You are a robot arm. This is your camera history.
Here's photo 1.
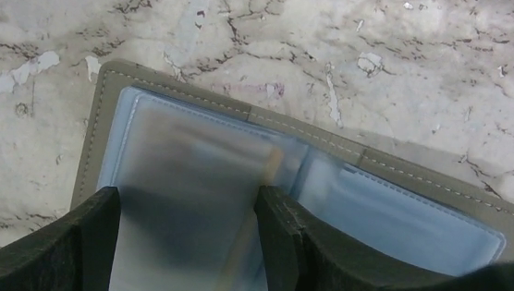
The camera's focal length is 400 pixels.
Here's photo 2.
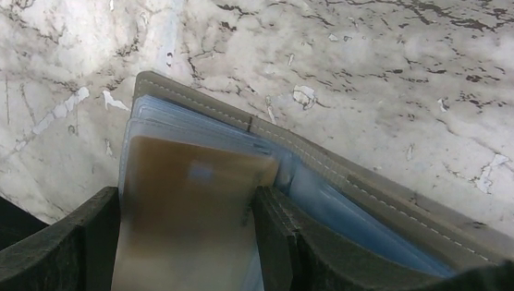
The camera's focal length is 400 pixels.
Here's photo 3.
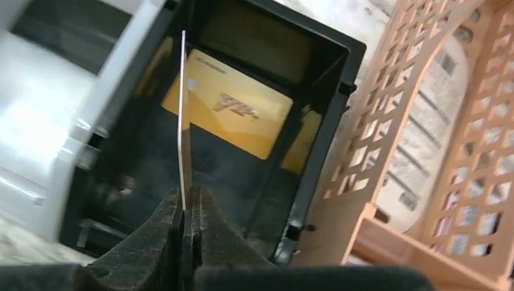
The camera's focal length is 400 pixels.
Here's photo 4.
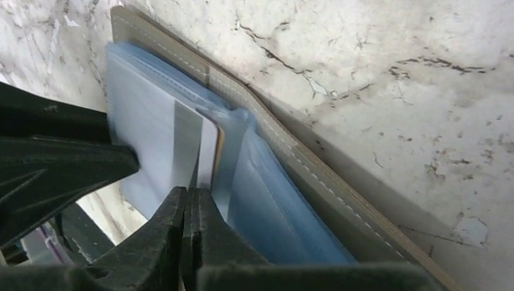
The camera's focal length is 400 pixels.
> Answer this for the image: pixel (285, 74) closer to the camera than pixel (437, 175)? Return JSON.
{"value": false}
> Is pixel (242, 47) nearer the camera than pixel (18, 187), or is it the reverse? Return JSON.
{"value": "pixel (242, 47)"}
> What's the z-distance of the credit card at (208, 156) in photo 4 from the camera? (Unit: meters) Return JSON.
{"value_m": 0.14}
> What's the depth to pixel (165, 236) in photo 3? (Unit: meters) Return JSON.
{"value_m": 0.09}
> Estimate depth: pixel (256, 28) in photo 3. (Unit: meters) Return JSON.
{"value_m": 0.26}
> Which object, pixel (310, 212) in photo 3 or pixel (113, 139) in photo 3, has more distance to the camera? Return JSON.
{"value": "pixel (310, 212) in photo 3"}
